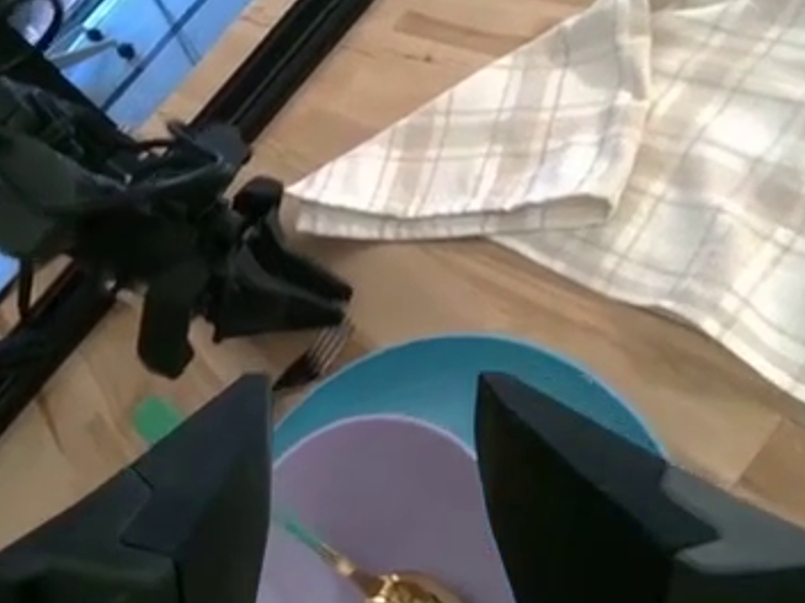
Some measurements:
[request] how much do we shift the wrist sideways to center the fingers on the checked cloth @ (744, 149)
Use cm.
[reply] 21.9 to the right
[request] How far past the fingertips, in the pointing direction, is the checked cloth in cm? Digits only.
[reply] 29.8
